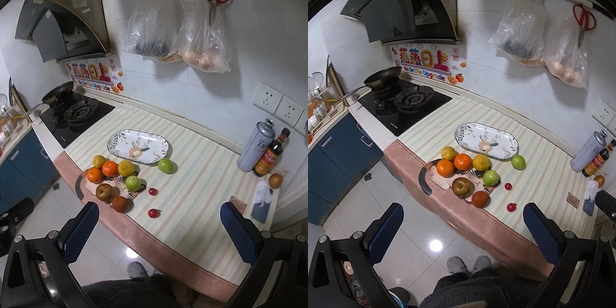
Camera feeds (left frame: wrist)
Input: Is the camera more than 0.26 m away from the empty oval patterned plate at pixel x=139, y=146?
Output: Yes
Input: In this image, is point x=132, y=158 over 0.3 m away from the camera?
Output: Yes
Input: Depth of the green apple at pixel x=133, y=183 from the viewer?
Output: 0.483 m
